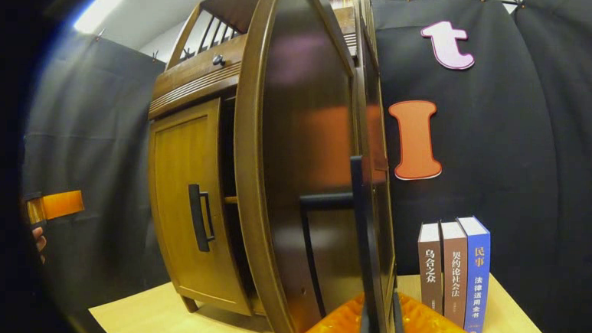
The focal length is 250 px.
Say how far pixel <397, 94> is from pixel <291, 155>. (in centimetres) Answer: 82
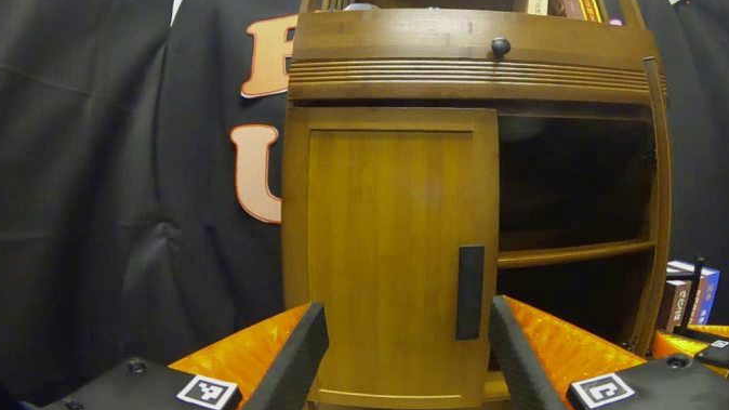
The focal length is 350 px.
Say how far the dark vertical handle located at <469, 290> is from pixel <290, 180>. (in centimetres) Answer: 28
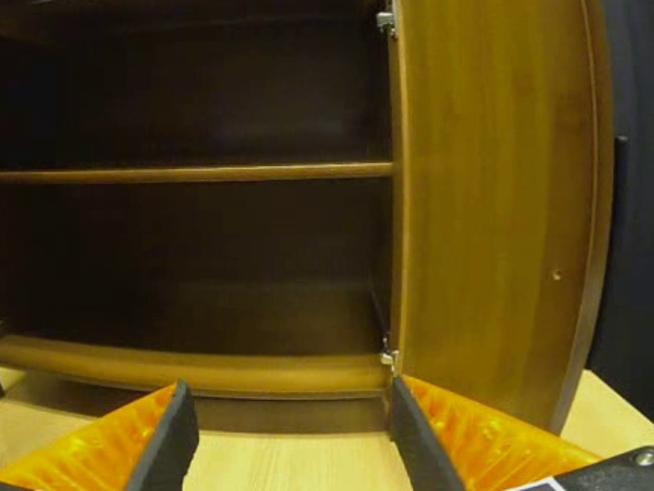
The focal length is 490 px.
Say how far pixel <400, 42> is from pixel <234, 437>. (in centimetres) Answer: 58
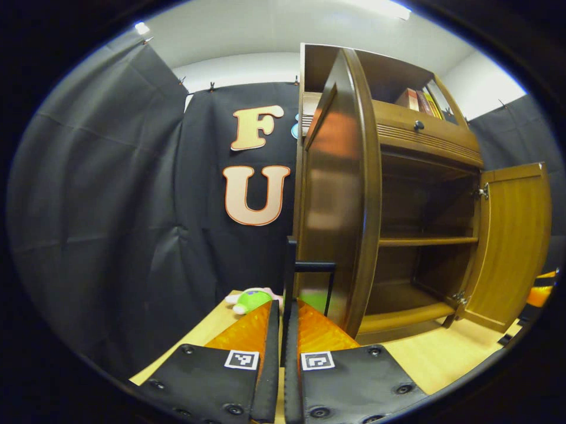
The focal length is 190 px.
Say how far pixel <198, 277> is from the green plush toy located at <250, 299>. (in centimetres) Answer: 44
